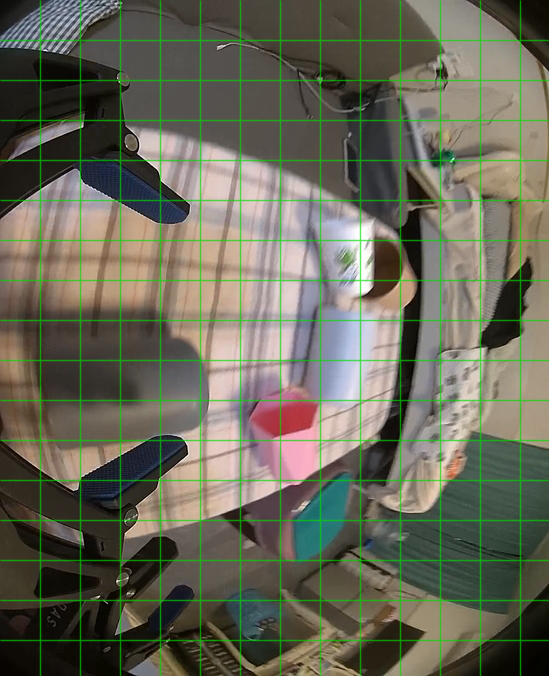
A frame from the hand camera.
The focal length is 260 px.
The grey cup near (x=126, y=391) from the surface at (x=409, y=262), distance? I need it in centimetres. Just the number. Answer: 163.5
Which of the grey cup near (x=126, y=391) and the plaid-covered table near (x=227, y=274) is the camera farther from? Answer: plaid-covered table
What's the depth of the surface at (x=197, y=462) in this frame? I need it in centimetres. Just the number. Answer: 22.9
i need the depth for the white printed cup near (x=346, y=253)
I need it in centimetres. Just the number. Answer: 25.2
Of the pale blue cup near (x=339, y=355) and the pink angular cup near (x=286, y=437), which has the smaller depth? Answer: pink angular cup
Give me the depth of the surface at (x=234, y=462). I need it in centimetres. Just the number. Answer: 25.6
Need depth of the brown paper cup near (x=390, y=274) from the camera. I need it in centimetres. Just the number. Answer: 29.5
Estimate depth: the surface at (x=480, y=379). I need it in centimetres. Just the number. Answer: 105.8
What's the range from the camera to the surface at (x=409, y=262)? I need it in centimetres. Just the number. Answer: 135.7
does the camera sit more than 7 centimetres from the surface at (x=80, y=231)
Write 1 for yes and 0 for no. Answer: 1
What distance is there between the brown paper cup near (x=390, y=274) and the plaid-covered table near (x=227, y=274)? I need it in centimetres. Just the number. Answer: 20.6
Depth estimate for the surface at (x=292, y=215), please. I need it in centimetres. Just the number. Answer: 26.5
